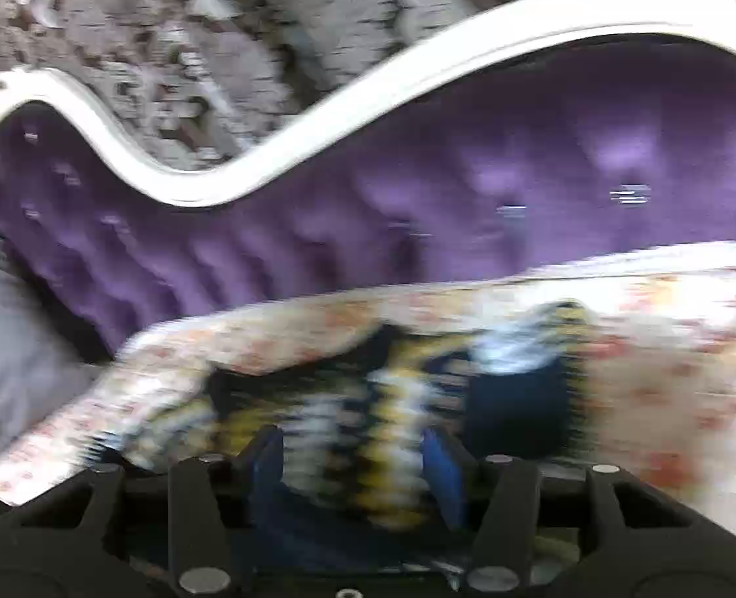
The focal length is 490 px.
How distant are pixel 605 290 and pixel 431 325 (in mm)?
128

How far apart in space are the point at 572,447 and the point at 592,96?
0.757 ft

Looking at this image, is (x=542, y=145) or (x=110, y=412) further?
(x=110, y=412)

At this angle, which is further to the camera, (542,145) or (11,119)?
(11,119)

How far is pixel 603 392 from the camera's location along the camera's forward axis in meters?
0.236

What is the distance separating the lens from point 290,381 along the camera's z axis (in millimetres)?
375

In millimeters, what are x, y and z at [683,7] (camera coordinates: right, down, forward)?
(215, -202, 237)

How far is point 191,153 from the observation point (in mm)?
574

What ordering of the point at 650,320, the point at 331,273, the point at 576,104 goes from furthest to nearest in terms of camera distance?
the point at 331,273 > the point at 576,104 > the point at 650,320

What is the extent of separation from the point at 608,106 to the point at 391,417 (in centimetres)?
24.6

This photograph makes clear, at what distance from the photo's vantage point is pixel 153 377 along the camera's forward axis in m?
0.514

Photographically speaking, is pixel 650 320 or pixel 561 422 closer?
pixel 561 422

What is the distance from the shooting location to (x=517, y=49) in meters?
0.312

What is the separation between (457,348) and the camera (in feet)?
0.956

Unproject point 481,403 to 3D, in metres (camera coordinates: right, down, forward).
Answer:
(0.058, 0.053, 0.241)

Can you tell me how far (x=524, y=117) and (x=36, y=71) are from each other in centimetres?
75.3

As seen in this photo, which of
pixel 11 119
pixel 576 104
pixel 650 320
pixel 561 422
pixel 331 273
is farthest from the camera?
pixel 11 119

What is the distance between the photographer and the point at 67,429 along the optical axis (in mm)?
493

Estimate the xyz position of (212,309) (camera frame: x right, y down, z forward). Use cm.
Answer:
(-19.9, 1.2, 61.0)

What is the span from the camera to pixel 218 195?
21.84 inches

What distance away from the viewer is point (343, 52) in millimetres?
403

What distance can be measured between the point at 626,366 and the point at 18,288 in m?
0.766

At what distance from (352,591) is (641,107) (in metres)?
0.328
